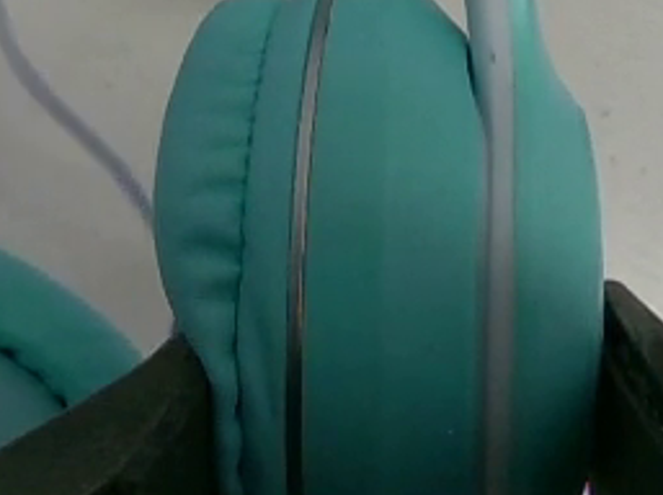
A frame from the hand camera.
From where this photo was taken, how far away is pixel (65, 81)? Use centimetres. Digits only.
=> 44.3
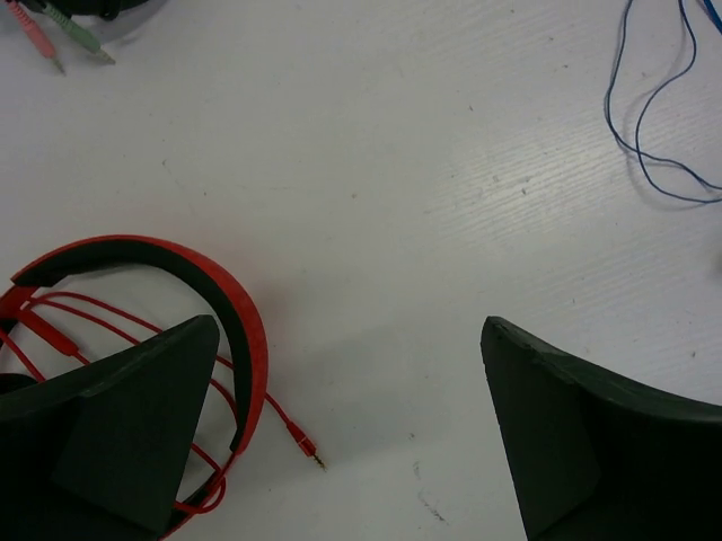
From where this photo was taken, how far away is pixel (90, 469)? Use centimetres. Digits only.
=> 8.3
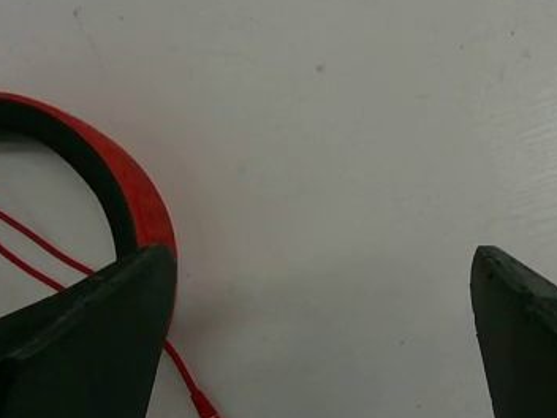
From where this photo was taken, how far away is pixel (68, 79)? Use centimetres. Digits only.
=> 30.0
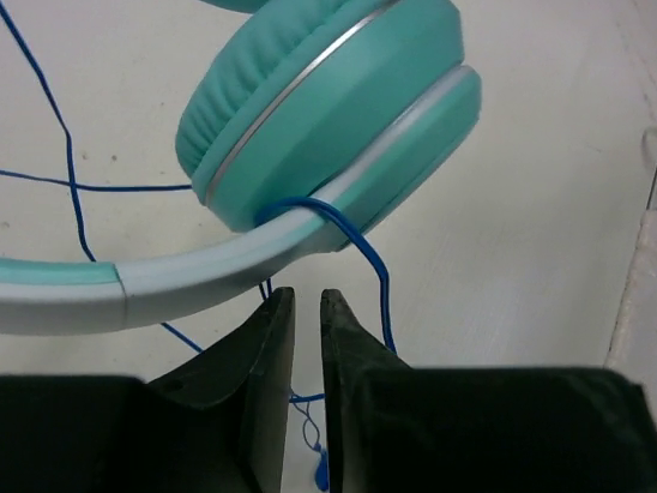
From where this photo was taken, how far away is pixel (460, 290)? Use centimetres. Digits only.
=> 42.7
